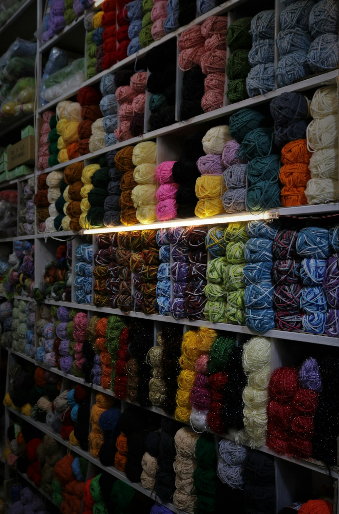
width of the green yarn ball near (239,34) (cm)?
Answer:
8 centimetres
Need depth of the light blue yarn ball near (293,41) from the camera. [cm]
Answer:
195 centimetres
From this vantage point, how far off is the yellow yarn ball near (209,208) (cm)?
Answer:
221 centimetres
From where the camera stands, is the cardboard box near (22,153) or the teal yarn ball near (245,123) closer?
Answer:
the teal yarn ball
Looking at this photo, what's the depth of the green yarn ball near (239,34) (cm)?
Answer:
211 centimetres
